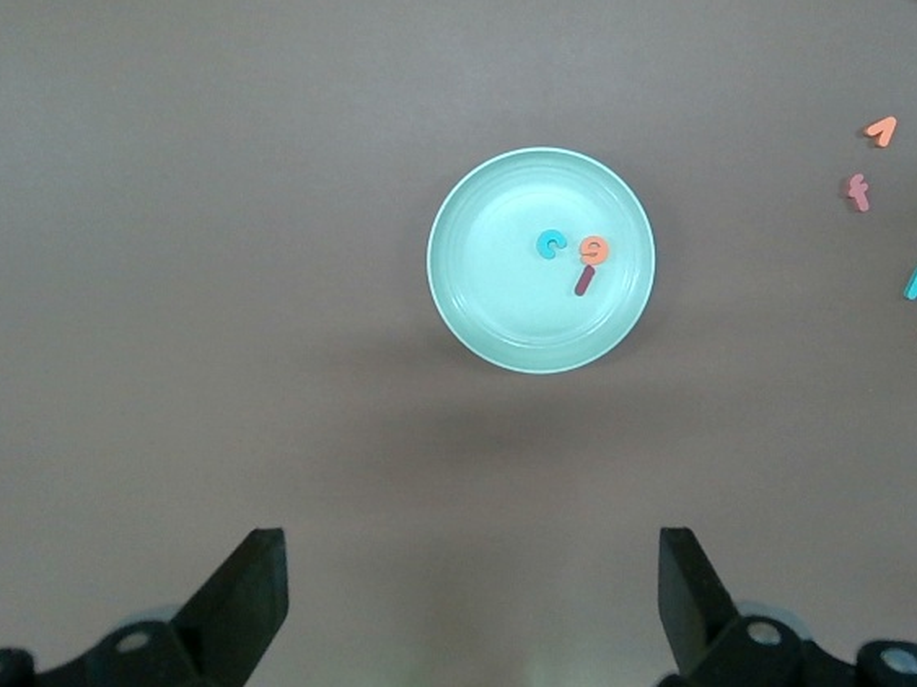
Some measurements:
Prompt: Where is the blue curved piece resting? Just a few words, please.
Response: On the round dish

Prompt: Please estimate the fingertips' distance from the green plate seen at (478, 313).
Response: 40.9cm in a straight line.

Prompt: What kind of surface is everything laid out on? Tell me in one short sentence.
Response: Everything is on a plain, smooth grey surface.

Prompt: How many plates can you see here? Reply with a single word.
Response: One

